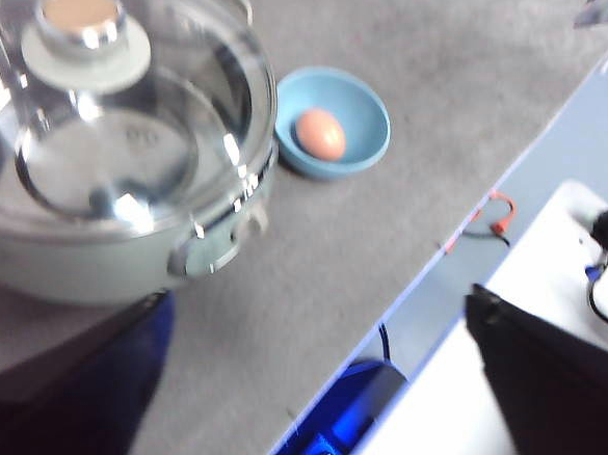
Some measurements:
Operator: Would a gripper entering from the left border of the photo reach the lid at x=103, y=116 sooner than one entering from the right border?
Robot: yes
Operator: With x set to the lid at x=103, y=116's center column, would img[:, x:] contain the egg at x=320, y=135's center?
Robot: yes
